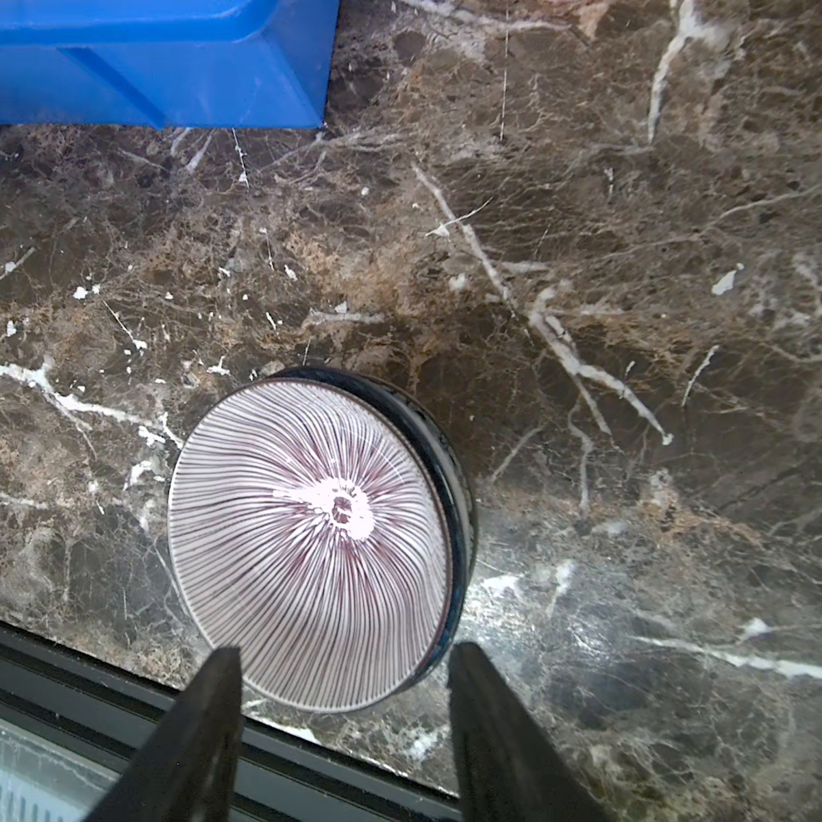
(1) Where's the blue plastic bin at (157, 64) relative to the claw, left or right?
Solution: Left, I think.
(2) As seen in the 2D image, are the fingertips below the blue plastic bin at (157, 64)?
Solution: Yes.
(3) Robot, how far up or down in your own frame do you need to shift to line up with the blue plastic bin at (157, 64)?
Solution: Roughly 12.3 cm up.
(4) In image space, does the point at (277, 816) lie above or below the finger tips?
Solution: The point at (277, 816) appears below the finger tips in the 2D image.
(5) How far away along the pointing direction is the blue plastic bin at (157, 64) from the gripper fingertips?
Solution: 19.0 cm in the pointing direction.
